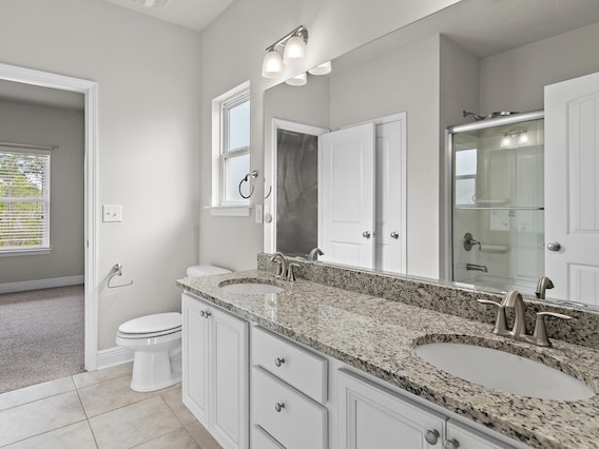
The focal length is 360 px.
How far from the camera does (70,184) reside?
5.36 m

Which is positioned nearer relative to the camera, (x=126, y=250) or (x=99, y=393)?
(x=99, y=393)

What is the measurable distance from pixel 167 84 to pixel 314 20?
1501mm

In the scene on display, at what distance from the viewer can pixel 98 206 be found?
2579 millimetres

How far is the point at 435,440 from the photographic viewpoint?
0.76m

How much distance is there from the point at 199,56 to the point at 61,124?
136 inches

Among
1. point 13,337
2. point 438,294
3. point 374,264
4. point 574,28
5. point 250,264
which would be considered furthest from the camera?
point 13,337

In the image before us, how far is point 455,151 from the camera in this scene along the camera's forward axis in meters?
1.27

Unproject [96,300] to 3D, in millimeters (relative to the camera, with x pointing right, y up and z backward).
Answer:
(-1477, -555, -2600)

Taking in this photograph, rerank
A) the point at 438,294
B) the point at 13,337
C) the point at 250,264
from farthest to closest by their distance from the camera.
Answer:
1. the point at 13,337
2. the point at 250,264
3. the point at 438,294

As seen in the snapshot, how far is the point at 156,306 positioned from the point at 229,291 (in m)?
1.45

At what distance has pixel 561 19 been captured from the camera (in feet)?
3.45

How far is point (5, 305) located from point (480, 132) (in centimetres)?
532

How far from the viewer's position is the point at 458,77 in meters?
1.25

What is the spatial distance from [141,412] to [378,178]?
73.1 inches

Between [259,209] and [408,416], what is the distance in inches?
66.8

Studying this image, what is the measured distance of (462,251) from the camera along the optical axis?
129 cm

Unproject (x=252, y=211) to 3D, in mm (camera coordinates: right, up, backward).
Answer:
(-318, 89, -2440)

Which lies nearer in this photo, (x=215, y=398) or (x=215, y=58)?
(x=215, y=398)

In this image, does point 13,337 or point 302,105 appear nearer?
point 302,105

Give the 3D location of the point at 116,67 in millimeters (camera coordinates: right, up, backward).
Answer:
(-1352, 1156, -2644)

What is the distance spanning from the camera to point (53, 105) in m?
5.10

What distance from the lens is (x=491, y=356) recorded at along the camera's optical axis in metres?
1.01
